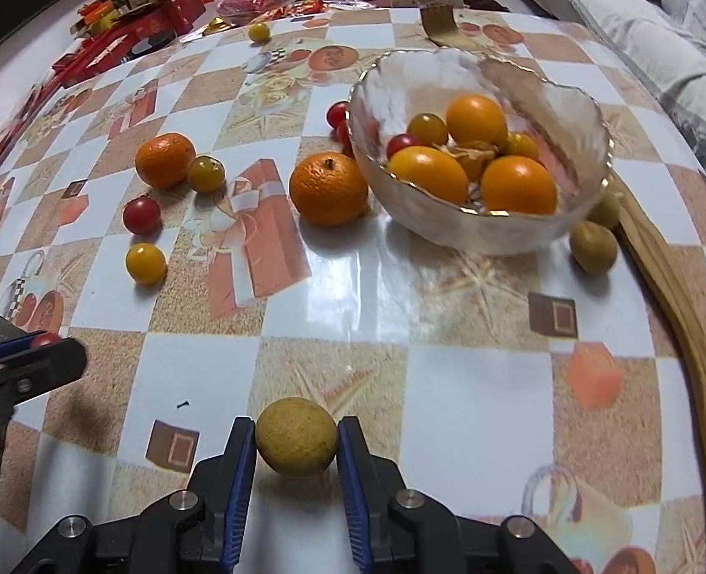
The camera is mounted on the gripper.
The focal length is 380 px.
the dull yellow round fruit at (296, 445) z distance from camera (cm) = 10.3
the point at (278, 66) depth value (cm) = 27.9
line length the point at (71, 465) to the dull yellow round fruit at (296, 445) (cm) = 13.4
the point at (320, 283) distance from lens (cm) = 16.7
